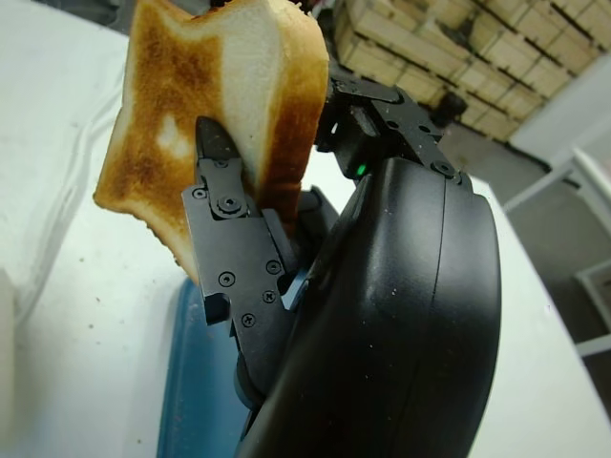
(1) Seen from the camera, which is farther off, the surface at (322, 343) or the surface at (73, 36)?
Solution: It's the surface at (73, 36).
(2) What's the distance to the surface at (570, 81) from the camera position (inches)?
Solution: Roughly 97.0 inches from the viewpoint.
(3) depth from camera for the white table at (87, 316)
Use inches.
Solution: Approximately 7.2 inches.
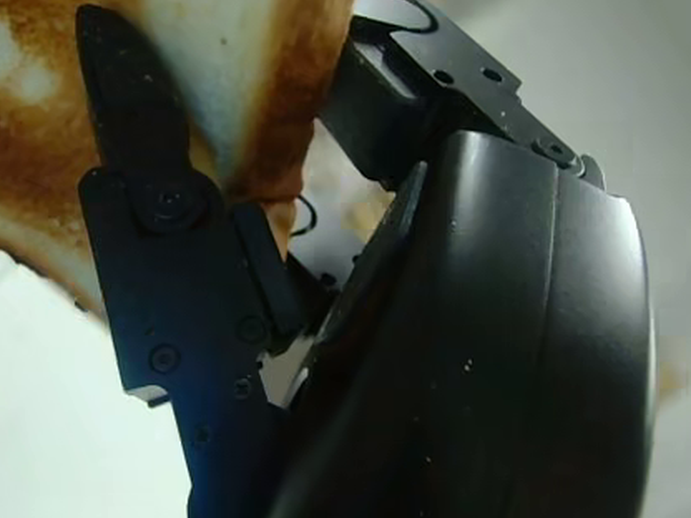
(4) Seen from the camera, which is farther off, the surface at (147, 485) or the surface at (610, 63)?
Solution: It's the surface at (610, 63).
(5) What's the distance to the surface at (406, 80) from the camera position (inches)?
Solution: Roughly 3.7 inches from the viewpoint.
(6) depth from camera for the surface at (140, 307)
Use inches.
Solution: Approximately 2.8 inches.
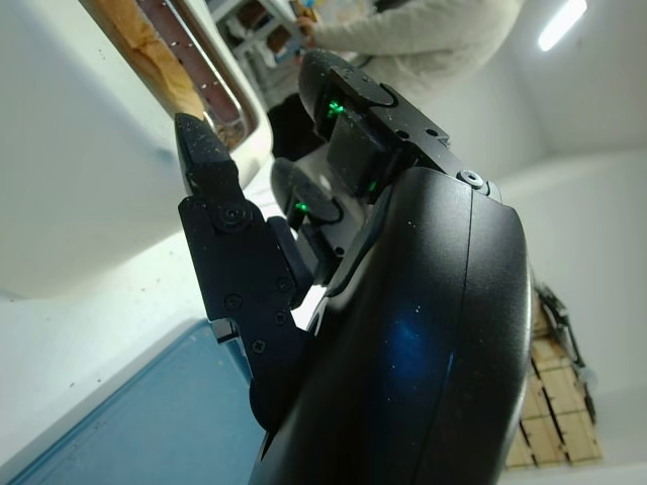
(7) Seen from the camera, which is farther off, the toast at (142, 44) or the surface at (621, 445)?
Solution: It's the surface at (621, 445).
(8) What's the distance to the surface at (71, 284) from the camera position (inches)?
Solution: Roughly 7.0 inches from the viewpoint.
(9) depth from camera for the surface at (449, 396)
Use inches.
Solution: Approximately 1.9 inches.
